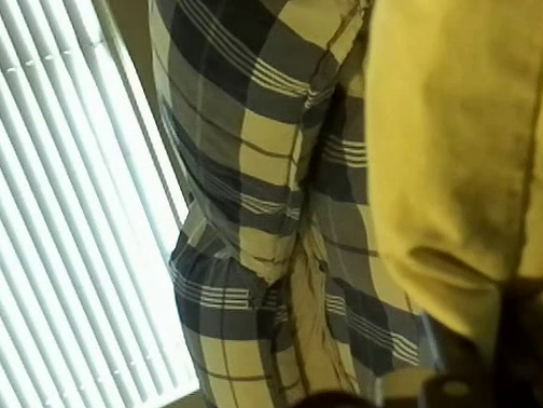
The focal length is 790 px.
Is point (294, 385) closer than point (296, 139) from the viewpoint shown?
No

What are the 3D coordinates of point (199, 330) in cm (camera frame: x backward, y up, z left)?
(-157.1, -25.3, 14.1)

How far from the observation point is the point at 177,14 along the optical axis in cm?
107.6

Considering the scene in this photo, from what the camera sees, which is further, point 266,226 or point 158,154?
point 158,154

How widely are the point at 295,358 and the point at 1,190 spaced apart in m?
0.798

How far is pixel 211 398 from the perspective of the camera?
1.614 metres

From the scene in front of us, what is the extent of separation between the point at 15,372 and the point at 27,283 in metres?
0.227

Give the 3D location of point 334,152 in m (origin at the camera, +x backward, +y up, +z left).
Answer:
(-1.097, 0.070, -0.088)

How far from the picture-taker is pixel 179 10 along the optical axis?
1.066 metres

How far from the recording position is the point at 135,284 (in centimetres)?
202.2

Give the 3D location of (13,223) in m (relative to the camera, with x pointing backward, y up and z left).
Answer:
(-1.862, -0.048, 0.587)

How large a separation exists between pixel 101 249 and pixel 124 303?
0.508 ft

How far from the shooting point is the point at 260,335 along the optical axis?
1.480 metres

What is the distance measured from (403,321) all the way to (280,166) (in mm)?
279

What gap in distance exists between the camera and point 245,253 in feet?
4.552

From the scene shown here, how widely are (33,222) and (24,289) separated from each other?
16.2 cm

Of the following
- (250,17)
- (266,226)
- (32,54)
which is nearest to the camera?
(250,17)

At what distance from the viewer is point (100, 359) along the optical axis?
2022 millimetres

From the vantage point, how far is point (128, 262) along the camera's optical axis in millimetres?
2003

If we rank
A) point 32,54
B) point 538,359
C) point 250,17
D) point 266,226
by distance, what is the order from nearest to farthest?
point 538,359, point 250,17, point 266,226, point 32,54

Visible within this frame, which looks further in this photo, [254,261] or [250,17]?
[254,261]

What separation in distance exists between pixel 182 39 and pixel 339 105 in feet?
0.761

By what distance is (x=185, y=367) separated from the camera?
83.58 inches
